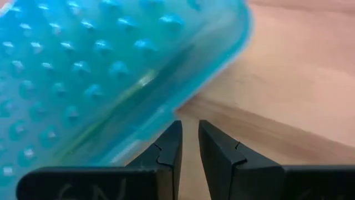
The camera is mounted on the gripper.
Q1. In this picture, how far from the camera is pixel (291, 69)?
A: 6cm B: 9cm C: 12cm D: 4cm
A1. C

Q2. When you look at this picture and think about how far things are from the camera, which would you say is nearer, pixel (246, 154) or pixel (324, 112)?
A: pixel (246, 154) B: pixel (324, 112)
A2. A

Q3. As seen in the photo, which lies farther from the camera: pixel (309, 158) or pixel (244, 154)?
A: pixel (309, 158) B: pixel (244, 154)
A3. A

